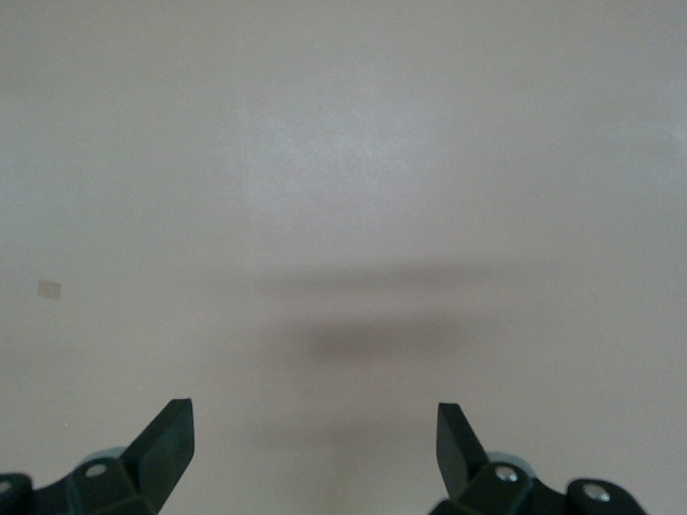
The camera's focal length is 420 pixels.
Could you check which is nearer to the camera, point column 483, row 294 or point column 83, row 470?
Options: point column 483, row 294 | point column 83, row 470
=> point column 83, row 470
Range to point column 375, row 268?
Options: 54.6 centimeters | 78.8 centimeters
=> 54.6 centimeters
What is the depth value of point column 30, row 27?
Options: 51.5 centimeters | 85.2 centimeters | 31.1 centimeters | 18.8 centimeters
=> 51.5 centimeters
